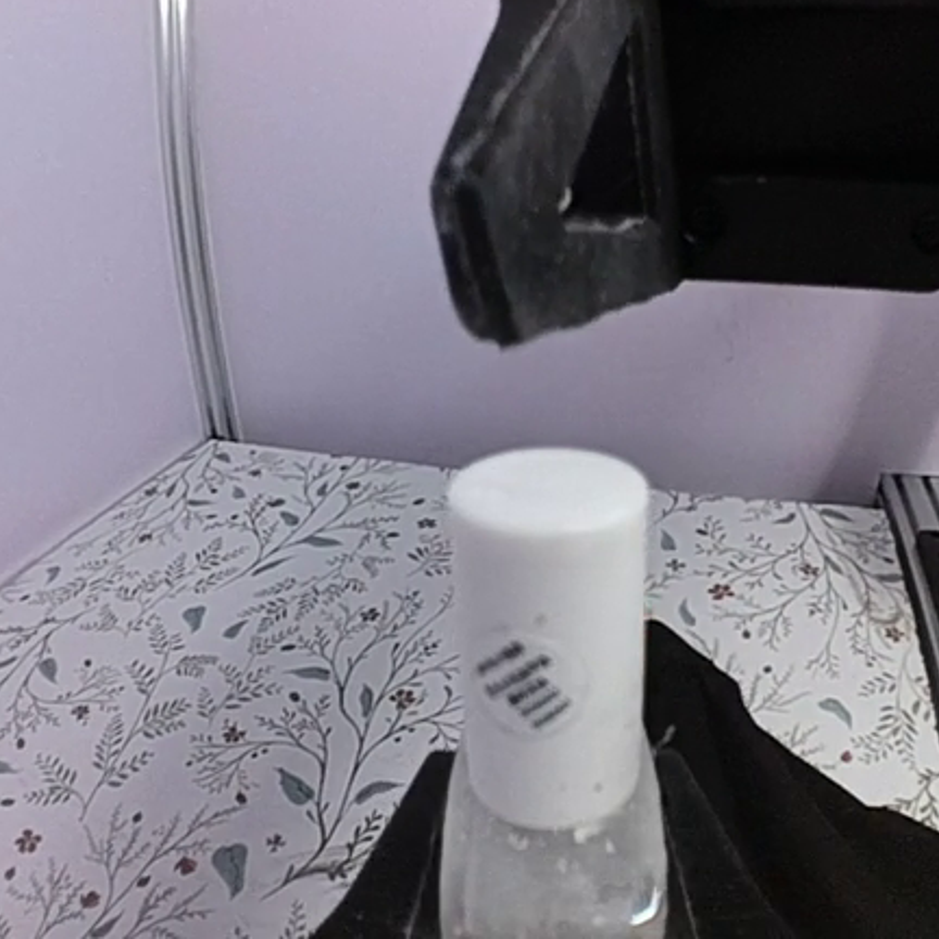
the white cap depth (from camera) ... 49mm
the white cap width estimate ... 14mm
